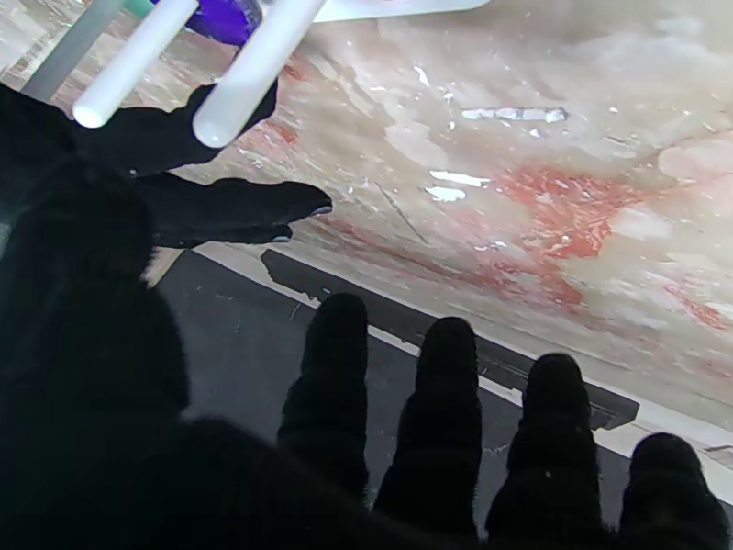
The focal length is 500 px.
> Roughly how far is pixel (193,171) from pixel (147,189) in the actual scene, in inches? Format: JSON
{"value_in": 13.5}
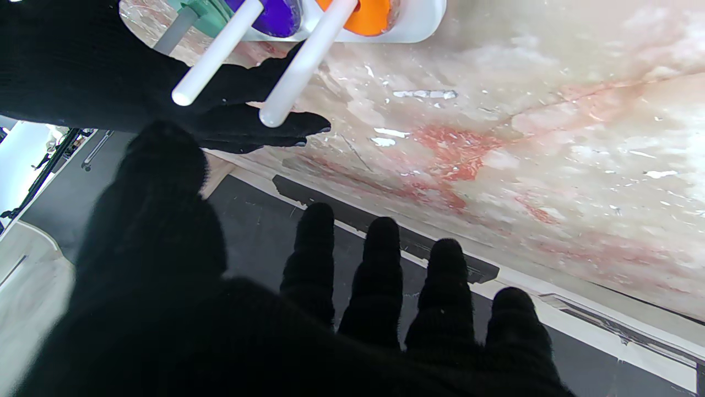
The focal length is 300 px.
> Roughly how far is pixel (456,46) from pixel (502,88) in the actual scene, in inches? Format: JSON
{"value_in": 1.6}
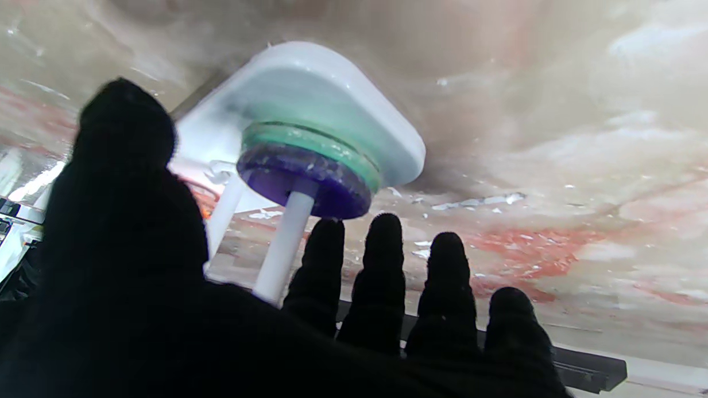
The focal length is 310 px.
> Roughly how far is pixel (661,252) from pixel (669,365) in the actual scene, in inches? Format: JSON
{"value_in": 12.5}
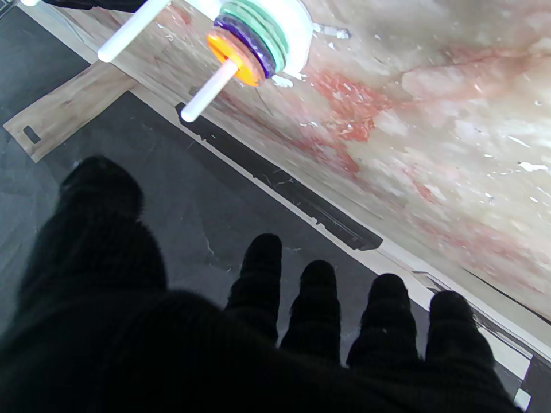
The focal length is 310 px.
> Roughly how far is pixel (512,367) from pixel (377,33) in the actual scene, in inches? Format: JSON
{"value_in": 20.3}
